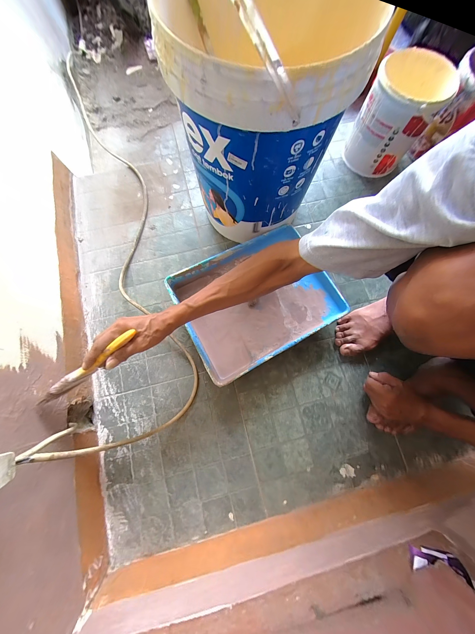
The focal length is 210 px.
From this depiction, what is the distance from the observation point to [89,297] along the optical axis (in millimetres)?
561

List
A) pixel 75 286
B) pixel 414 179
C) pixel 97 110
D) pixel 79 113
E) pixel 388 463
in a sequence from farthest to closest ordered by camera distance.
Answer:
1. pixel 97 110
2. pixel 79 113
3. pixel 75 286
4. pixel 388 463
5. pixel 414 179

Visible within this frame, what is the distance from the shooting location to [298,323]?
0.511 m

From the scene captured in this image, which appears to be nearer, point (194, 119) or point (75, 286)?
point (194, 119)

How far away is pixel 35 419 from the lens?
1.168 ft

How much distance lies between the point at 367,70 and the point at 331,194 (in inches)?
15.41

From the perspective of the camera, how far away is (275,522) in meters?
0.430

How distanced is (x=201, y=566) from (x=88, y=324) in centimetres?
56.6

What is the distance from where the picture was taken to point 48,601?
310mm

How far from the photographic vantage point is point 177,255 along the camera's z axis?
1.932 feet

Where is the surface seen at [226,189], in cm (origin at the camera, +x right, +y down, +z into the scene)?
(-2.2, -25.2, 41.3)

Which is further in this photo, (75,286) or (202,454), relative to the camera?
(75,286)

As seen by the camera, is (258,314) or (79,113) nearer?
(258,314)

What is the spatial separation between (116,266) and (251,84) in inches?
20.09

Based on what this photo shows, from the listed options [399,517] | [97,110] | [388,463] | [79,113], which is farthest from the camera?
[97,110]

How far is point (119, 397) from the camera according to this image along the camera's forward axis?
50.3 cm

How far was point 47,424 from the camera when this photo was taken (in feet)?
1.226

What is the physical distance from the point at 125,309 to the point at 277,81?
1.728 feet

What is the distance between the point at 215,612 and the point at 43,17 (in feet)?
5.459

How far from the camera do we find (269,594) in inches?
12.29

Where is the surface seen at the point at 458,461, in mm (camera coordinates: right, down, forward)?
(503, 329, 475)

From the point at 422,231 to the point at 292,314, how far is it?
345mm

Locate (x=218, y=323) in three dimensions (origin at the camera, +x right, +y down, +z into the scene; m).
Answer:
(-0.048, 0.016, 0.522)
